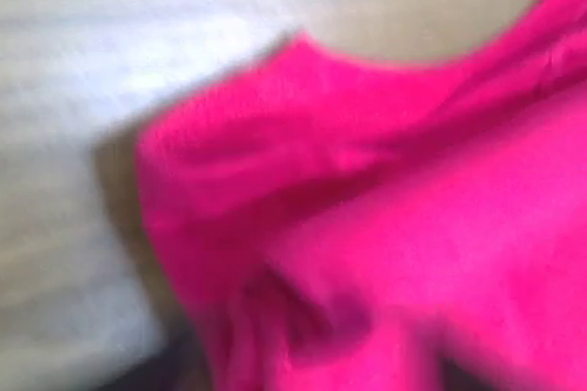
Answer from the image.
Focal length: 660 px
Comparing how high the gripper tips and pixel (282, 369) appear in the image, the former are higher.
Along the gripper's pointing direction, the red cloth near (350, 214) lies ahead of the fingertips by 4 centimetres.
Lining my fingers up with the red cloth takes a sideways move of 1 centimetre to the right.
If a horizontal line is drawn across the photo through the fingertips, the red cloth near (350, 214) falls above it.
